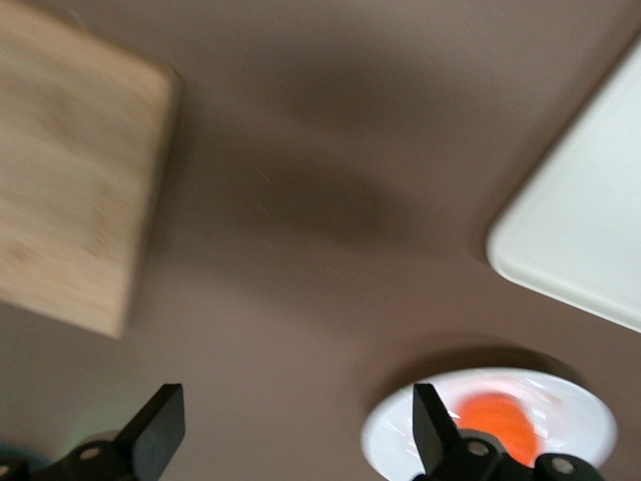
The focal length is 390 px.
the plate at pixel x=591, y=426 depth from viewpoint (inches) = 14.3
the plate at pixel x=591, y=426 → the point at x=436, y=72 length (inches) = 14.1
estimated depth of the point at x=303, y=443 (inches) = 17.6
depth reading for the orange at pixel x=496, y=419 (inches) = 13.7
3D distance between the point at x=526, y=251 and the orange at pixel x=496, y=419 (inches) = 6.5
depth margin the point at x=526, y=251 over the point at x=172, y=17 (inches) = 2.7
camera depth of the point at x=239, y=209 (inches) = 11.1
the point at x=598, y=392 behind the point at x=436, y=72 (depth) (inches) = 5.7
